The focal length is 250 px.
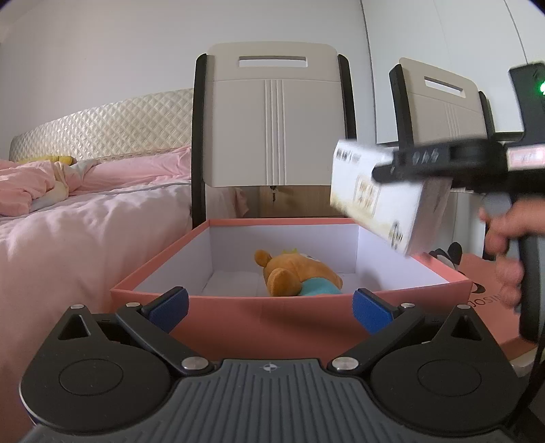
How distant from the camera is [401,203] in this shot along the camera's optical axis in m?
0.21

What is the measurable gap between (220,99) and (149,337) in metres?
0.52

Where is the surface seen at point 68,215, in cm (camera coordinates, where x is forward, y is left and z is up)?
(24.5, 25.1, 1.7)

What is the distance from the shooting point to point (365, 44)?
1.22 metres

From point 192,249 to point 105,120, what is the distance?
4.289ft

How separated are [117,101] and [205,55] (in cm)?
118.1

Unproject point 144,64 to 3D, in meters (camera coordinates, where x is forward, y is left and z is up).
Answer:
(1.193, 0.781, 1.018)

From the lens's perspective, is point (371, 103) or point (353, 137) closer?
point (353, 137)

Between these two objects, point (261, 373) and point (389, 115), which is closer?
point (261, 373)

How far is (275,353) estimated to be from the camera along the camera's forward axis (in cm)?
17.1

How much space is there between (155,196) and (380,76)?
4.553 feet

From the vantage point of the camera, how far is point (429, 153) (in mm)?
144

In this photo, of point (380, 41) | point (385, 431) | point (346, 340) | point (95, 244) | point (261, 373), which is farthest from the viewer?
point (380, 41)

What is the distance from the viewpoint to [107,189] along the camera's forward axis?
84.2 cm

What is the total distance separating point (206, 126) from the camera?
1.603 feet

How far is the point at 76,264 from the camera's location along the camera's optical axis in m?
0.18

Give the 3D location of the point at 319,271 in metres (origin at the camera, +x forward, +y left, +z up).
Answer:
(0.332, -0.065, -0.057)

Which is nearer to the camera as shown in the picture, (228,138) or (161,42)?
(228,138)

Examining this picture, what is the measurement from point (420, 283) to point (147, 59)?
5.674 ft

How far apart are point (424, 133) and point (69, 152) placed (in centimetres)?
176.3

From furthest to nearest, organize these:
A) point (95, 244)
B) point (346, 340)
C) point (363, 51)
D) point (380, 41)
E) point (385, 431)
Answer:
point (363, 51) → point (380, 41) → point (95, 244) → point (346, 340) → point (385, 431)

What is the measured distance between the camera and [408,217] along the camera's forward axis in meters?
0.20

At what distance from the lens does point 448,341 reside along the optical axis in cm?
6.2
